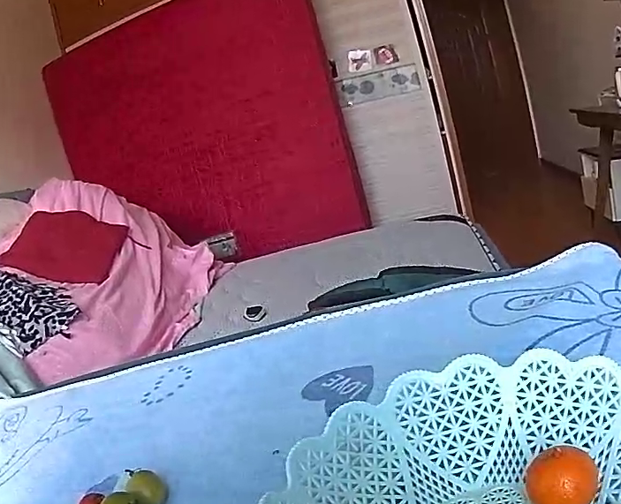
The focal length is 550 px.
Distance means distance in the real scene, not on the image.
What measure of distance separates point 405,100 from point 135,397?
10.155 ft

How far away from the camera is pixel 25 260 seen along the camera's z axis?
5.623 ft

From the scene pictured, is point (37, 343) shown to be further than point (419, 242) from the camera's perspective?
No

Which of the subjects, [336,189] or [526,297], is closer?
[526,297]

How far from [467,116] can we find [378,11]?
230.9 cm

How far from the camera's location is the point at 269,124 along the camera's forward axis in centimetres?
310.2

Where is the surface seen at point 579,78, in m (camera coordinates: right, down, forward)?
(1.844, -1.347, 3.450)

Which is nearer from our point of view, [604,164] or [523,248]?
[604,164]

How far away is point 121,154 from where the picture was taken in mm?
3295

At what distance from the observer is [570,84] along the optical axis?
368.7 cm

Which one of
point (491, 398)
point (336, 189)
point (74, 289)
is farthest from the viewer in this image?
point (336, 189)

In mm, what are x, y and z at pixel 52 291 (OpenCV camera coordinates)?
(-777, 82, 1512)

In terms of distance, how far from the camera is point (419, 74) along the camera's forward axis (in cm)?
330.3

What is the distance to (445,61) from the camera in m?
5.098

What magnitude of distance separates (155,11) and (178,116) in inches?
28.76

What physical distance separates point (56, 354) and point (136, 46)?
250.1 centimetres

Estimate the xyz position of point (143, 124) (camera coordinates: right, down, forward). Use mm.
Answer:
(-1031, -832, 3230)

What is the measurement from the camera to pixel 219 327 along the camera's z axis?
1713 mm

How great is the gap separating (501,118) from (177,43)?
3378 mm

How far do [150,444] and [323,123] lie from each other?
279.5cm

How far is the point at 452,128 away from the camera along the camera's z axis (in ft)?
11.092

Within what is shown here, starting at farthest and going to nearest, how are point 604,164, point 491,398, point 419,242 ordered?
1. point 604,164
2. point 419,242
3. point 491,398

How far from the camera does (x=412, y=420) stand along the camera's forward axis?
0.995 feet
